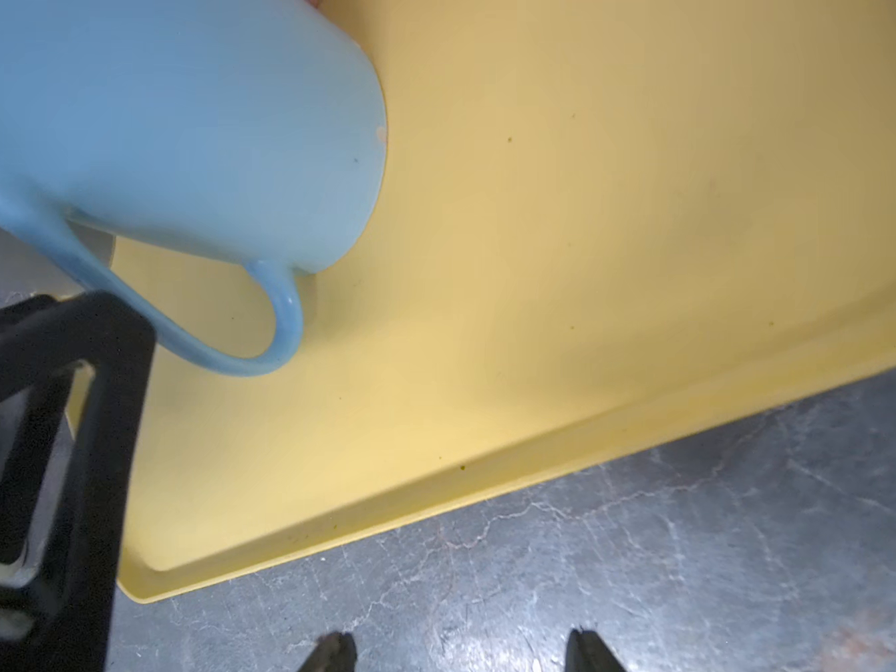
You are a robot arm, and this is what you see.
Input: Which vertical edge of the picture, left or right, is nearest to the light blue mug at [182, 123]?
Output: Left
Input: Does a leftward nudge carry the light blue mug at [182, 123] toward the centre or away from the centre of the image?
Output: Away from the centre
